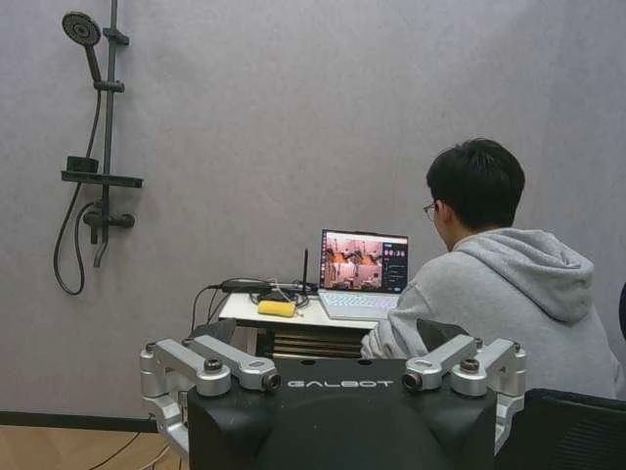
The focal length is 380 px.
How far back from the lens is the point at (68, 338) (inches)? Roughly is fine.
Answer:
64 in
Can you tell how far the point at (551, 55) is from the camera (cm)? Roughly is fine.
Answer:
159 cm
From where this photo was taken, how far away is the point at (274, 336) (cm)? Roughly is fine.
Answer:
121 cm
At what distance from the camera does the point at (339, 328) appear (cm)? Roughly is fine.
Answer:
113 cm
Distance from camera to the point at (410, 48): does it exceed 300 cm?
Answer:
nope
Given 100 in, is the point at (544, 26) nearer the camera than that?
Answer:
yep
